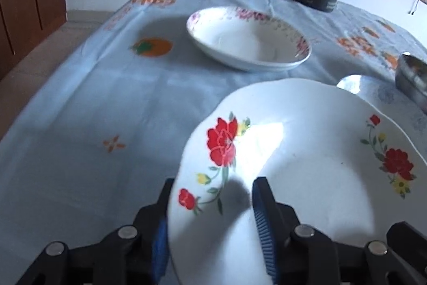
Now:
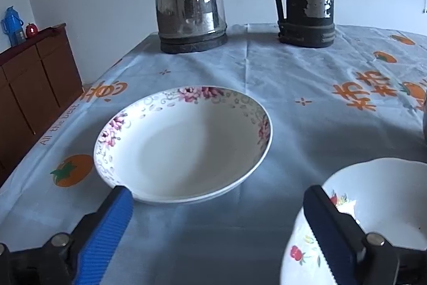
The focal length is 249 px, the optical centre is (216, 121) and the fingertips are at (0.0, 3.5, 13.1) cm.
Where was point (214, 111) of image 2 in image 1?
[261, 29]
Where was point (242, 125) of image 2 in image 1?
[283, 41]
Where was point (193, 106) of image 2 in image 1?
[245, 22]
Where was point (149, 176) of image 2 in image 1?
[231, 52]
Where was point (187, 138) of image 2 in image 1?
[246, 40]
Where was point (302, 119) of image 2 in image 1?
[317, 49]
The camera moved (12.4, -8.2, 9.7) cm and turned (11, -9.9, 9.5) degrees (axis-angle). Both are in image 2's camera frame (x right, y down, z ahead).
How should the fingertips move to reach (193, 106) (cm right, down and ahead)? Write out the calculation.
Same point in image 1: (245, 22)
Lens distortion: small
Without the rotation = (245, 22) rotated by (-11, 9.9, -9.5) degrees = (274, 65)
Disparity in x = 274 - 193 = 81 px
Pixels from centre = 274 - 216 = 58 px
Depth = (focal length * move right - pixels from centre * move ahead) / disparity = (249 * 12.4 - 58 * 9.7) / 81 = (3087.6 - 562.6) / 81 = 2525 / 81 = 31.2 cm
Right of the camera = (x - centre x) * depth / focal length = (193 - 216) * 31.2 / 249 = -2.9 cm
Down from the camera = (y - centre y) * depth / focal length = (106 - 121) * 31.2 / 249 = -1.9 cm
Offset = (right, down, depth) - fingertips = (-2.9, -1.9, 31.2) - (0.0, 3.5, 13.1) = (-2.9, -5.4, 18.1) cm
Between the fingers? no
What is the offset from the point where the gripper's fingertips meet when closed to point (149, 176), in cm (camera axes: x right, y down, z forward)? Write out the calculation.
Same point in image 1: (231, 52)
Lens distortion: small
Without the rotation = (231, 52) rotated by (-11, 9.9, -9.5) degrees = (266, 95)
Disparity in x = 266 - 149 = 117 px
Pixels from centre = 266 - 216 = 50 px
Depth = (focal length * move right - pixels from centre * move ahead) / disparity = (249 * 12.4 - 50 * 9.7) / 117 = (3087.6 - 485) / 117 = 2602.6 / 117 = 22.2 cm
Right of the camera: about -6.2 cm
Down from the camera: about 5.1 cm
Offset = (right, down, depth) - fingertips = (-6.2, 5.1, 22.2) - (0.0, 3.5, 13.1) = (-6.2, 1.6, 9.1) cm
Between the fingers? no
